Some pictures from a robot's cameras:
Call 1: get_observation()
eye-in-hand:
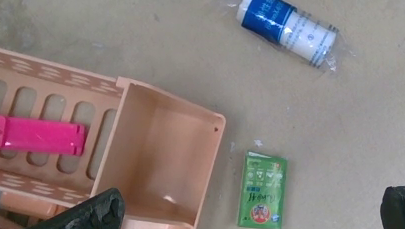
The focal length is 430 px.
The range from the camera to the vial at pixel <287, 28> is 33.9 centimeters.
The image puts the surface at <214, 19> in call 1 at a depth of 37.5 centimeters.
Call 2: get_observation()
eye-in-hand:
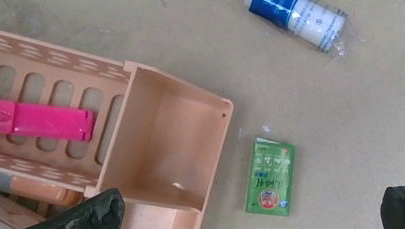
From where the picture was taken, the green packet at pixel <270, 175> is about 33.0 centimeters away.
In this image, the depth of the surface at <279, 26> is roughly 35.3 centimeters.
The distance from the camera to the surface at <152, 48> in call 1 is 37.6 centimeters.
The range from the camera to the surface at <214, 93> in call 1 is 36.6 centimeters.
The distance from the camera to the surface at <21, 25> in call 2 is 38.6 centimeters.
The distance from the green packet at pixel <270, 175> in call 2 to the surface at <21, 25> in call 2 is 23.8 centimeters.
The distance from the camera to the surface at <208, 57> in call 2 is 36.6 centimeters.
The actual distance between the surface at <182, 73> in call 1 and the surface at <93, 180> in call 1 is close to 11.1 centimeters.
